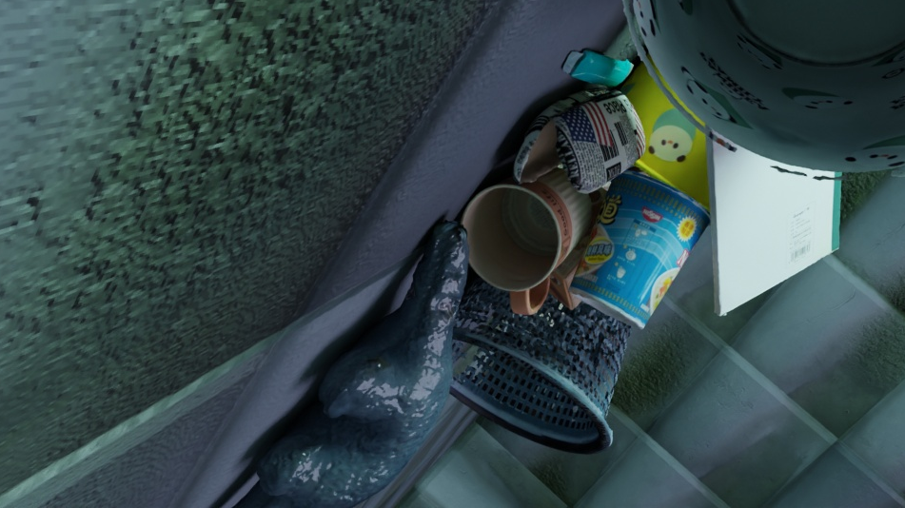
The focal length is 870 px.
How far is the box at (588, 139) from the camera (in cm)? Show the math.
Edges: (518, 149), (645, 149)
True size across the line of sight ≈ 10.0 cm
Apparent size = 645 − 518 = 127 px
Distance from the camera = focal length × true size ÷ apparent size = 870 × 10.0 ÷ 127 = 68.5 cm
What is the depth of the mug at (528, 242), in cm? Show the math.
Edges: (531, 182), (530, 314)
True size across the line of sight ≈ 10.9 cm
Apparent size = √((531 − 530)² + (314 − 182)²) = 132 px
Distance from the camera = focal length × true size ÷ apparent size = 870 × 10.9 ÷ 132 = 71.8 cm
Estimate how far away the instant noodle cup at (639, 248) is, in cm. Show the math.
Edges: (668, 185), (605, 312)
True size across the line of sight ≈ 12.0 cm
Apparent size = √((668 − 605)² + (312 − 185)²) = 142 px
Distance from the camera = focal length × true size ÷ apparent size = 870 × 12.0 ÷ 142 = 73.5 cm
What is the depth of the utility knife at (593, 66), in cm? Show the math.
Edges: (564, 59), (628, 76)
True size across the line of sight ≈ 5.2 cm
Apparent size = √((628 − 564)² + (76 − 59)²) = 66 px
Distance from the camera = focal length × true size ÷ apparent size = 870 × 5.2 ÷ 66 = 68.5 cm
